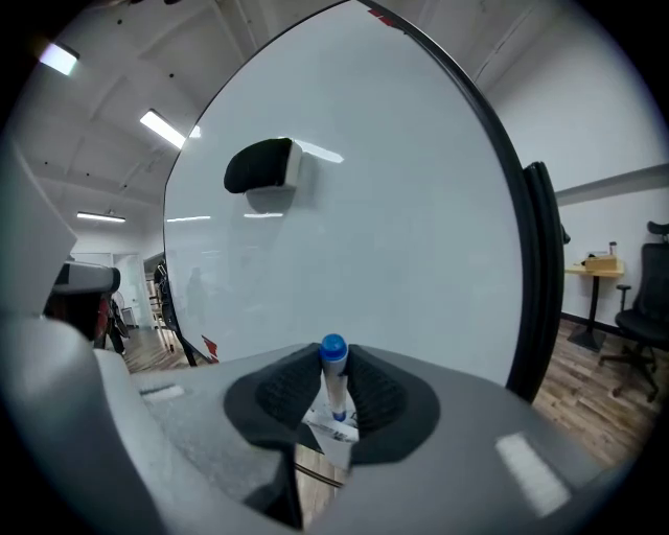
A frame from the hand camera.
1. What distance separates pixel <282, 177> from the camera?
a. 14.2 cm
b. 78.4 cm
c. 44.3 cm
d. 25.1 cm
a. 14.2 cm
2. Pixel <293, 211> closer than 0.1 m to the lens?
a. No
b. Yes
a. No
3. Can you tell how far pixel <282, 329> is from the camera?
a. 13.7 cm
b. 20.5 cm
b. 20.5 cm
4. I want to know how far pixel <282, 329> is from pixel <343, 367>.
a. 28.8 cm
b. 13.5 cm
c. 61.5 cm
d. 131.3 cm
b. 13.5 cm
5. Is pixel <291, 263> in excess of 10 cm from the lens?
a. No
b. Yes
b. Yes
